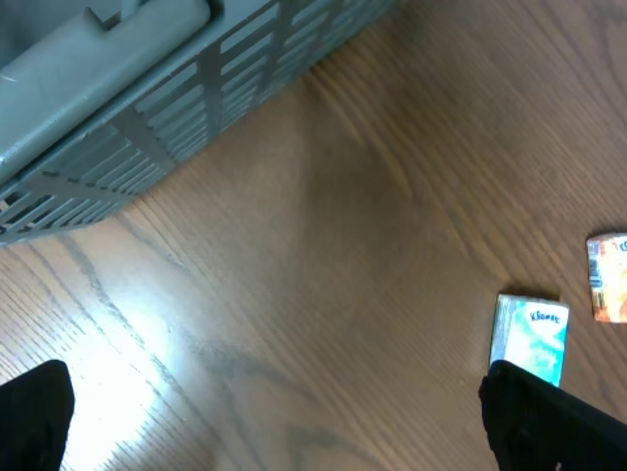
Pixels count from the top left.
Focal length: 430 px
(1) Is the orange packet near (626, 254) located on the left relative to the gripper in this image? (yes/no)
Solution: no
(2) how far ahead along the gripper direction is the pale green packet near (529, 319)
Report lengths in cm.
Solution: roughly 20.9 centimetres
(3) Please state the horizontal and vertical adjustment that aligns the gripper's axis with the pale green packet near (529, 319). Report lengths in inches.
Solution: right: 8.2 inches / down: 5.5 inches
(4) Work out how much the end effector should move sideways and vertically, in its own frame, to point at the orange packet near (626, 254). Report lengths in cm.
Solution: right: 29.8 centimetres / down: 9.7 centimetres
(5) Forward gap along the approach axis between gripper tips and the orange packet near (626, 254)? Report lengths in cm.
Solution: roughly 24.2 centimetres
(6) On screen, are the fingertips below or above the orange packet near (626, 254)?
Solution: below
